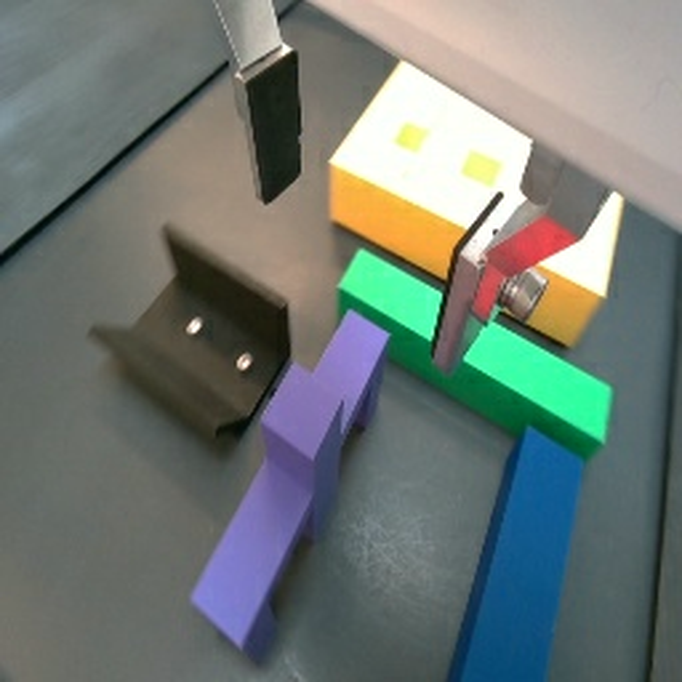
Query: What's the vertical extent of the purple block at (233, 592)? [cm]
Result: 6.7 centimetres
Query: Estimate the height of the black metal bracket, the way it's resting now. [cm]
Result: 4.7 centimetres
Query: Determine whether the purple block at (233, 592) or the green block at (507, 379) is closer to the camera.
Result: the purple block
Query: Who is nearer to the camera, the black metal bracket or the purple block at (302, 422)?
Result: the purple block
